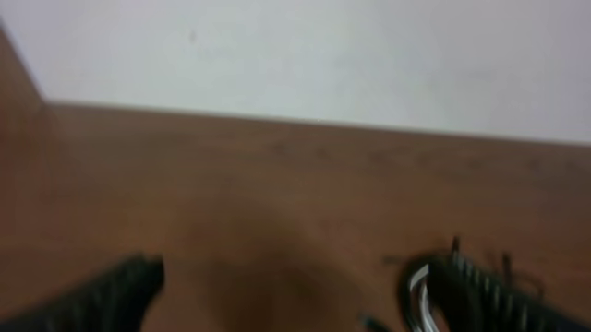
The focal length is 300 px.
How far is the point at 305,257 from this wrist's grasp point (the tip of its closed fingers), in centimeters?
33.3

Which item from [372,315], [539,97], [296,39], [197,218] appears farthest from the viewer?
[539,97]

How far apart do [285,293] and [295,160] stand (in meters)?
0.247

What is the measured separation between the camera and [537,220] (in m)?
0.492

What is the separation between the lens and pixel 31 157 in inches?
20.06

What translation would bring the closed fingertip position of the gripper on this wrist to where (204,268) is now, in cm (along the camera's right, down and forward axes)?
(-12.1, 10.0, 29.6)

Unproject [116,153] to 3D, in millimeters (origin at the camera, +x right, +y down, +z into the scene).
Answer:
(-323, -24, 532)

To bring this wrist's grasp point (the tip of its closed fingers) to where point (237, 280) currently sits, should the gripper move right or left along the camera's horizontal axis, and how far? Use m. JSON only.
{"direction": "left", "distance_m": 0.076}

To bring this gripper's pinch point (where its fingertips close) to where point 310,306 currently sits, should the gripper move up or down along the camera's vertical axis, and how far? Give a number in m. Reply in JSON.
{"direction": "down", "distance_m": 0.138}

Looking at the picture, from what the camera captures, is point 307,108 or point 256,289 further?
point 307,108

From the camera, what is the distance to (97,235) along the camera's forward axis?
413 millimetres

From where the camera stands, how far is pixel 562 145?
65.6 centimetres

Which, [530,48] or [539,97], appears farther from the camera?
[539,97]

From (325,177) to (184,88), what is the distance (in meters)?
0.341

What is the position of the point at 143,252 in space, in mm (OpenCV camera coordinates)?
(-207, 115, 401)

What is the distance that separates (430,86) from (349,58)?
179 millimetres

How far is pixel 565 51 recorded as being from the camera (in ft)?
1.807

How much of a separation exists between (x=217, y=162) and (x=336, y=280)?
0.287 meters

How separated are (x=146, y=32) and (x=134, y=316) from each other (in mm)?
576

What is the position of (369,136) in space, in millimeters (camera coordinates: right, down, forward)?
(149, -62, 623)

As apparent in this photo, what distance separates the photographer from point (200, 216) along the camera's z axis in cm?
45.0

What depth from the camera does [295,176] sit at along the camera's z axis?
0.524 m

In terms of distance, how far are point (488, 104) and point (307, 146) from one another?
398 millimetres

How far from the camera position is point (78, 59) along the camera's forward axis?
0.567 m

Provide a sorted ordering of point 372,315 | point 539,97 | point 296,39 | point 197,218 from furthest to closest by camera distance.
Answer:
1. point 539,97
2. point 296,39
3. point 197,218
4. point 372,315

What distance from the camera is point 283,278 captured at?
39.1 centimetres

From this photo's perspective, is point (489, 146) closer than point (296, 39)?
No
